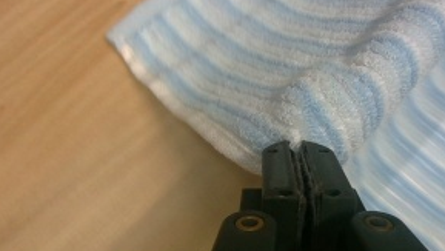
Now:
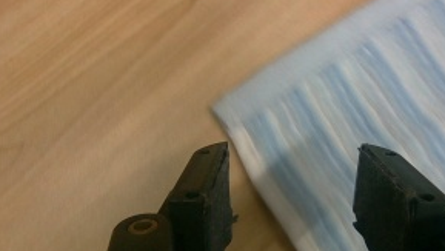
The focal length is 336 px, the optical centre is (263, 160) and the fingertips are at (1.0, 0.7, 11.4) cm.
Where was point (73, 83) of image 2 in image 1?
[39, 64]
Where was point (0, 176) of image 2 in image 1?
out of view
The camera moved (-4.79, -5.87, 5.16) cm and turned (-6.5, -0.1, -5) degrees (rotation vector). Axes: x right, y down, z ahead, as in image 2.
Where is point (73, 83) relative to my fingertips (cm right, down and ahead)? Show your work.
Same point in image 1: (39, 64)
Lens distortion: small
Corrected for the turn = (39, 64) rotated by (6.5, 0.1, 5) degrees = (41, 1)
Parallax in y = 1 - 83 = -82 px
Pixels from centre = 1 - 160 = -159 px
Depth = (focal length * move down - pixels from centre * move ahead) / parallax = (336 * (-5.87) - (-159) * 5.16) / (-82) = (-1972.32 - (-820.44)) / (-82) = -1151.88 / (-82) = 14.0 cm
Right of the camera = (x - centre x) * depth / focal length = (73 - 263) * 14.0 / 336 = -7.9 cm
Down from the camera = (y - centre y) * depth / focal length = (83 - 160) * 14.0 / 336 = -3.2 cm
Offset = (right, down, depth) - fingertips = (-7.9, -3.2, 14.0) - (1.0, 0.7, 11.4) = (-8.9, -3.9, 2.6) cm
Would closing now pinch that exact spot? no
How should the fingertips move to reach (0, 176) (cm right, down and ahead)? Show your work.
Same point in image 1: out of view, so can't triangulate
Depth by eye: about 13.2 cm
Right of the camera: about -10.5 cm
Down from the camera: about 0.6 cm
Offset = (right, down, depth) - fingertips = (-10.5, 0.6, 13.2) - (1.0, 0.7, 11.4) = (-11.5, -0.1, 1.8) cm
Would closing now pinch that exact spot? no
